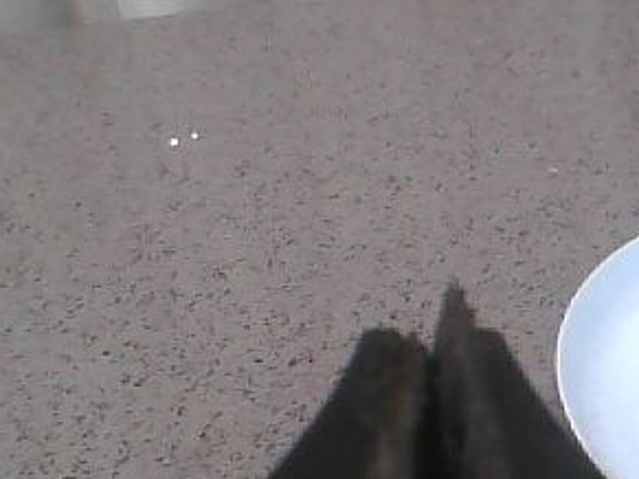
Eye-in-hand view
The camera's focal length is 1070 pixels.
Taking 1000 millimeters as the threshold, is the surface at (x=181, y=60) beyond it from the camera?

no

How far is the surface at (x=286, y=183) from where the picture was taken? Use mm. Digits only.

532

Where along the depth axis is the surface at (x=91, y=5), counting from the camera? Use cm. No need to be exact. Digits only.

77

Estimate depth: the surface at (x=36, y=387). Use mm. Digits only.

438

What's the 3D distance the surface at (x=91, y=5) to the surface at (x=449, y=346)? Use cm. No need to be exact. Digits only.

70

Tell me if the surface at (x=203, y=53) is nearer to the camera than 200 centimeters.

yes

